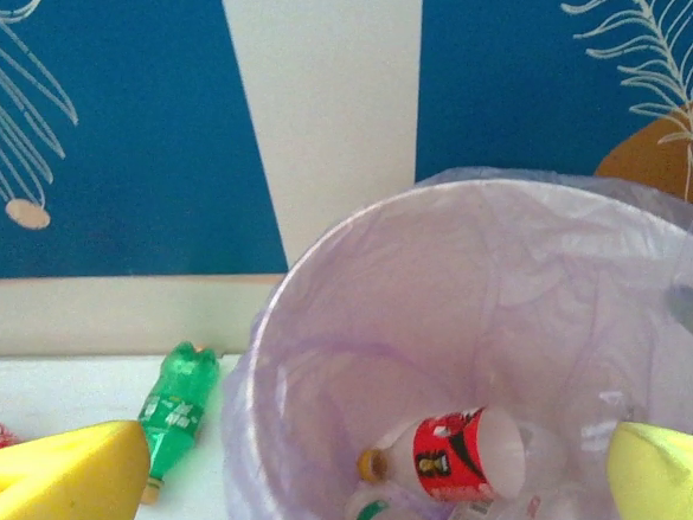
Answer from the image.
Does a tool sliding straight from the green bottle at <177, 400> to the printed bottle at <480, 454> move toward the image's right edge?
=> yes
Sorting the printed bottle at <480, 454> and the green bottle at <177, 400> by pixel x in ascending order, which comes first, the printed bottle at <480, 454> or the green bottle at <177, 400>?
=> the green bottle
